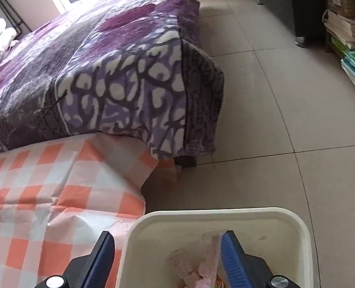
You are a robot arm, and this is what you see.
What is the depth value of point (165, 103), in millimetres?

It's about 431 millimetres away.

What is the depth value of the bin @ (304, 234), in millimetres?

It's about 224 millimetres away.

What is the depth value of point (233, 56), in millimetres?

It's about 1005 millimetres away.

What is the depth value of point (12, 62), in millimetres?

It's about 1029 millimetres away.

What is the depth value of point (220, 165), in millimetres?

It's about 645 millimetres away.

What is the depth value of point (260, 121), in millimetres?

It's about 710 millimetres away.

